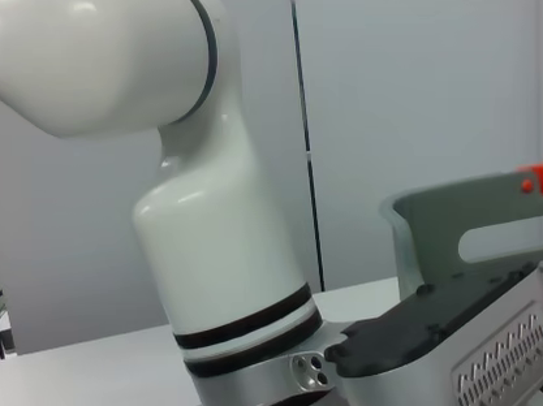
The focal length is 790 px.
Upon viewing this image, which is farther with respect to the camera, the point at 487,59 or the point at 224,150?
the point at 487,59

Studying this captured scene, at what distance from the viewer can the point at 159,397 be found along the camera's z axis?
713mm

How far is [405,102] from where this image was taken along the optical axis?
94.6 centimetres

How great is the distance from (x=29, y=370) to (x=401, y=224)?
478 millimetres

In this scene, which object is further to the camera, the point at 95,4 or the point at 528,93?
the point at 528,93

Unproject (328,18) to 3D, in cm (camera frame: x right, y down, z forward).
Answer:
(6.6, -21.2, 91.4)

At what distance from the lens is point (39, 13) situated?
10.99 inches

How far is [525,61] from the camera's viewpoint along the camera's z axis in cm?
92.9

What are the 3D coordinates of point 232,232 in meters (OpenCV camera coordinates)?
(-0.016, 0.012, 0.319)

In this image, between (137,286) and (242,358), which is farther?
(137,286)

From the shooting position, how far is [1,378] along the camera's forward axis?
793mm

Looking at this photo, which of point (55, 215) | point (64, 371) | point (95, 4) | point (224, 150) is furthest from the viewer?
point (55, 215)

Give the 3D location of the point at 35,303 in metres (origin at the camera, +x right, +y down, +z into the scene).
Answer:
(-0.279, 0.120, 0.943)

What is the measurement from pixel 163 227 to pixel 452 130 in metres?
0.696

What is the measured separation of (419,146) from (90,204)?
1.315 ft

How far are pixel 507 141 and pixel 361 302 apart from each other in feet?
0.936

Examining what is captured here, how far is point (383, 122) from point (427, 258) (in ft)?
1.343

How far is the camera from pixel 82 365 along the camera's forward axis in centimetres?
79.7

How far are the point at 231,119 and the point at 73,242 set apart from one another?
645 mm

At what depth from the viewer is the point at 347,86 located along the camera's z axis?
94.0 centimetres

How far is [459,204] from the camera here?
566 mm

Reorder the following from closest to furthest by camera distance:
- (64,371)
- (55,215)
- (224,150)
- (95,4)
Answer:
(95,4), (224,150), (64,371), (55,215)

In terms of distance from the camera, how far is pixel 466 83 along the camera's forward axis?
3.074 ft
